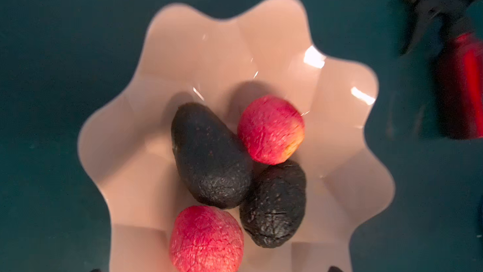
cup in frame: No
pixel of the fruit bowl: 313,57
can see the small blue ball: No
